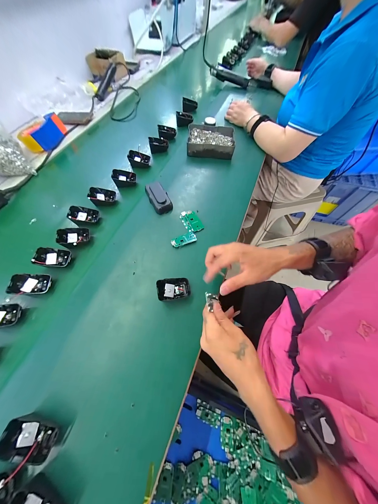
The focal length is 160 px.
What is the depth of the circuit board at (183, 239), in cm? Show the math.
Edges: (171, 244), (195, 235)
Actual span ~ 6.7 cm
Apparent span = sqrt((195 - 171)**2 + (244 - 235)**2) = 26 px
Distance from the camera = focal length * actual span / apparent span = 160 * 6.7 / 26 = 41.2 cm
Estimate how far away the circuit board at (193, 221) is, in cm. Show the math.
Edges: (184, 211), (197, 232)
Actual span ~ 6.7 cm
Apparent span = sqrt((197 - 184)**2 + (232 - 211)**2) = 25 px
Distance from the camera = focal length * actual span / apparent span = 160 * 6.7 / 25 = 42.9 cm
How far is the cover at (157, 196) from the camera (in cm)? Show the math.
Edges: (150, 183), (166, 213)
Actual span ~ 9.7 cm
Apparent span = sqrt((166 - 150)**2 + (213 - 183)**2) = 34 px
Distance from the camera = focal length * actual span / apparent span = 160 * 9.7 / 34 = 45.6 cm
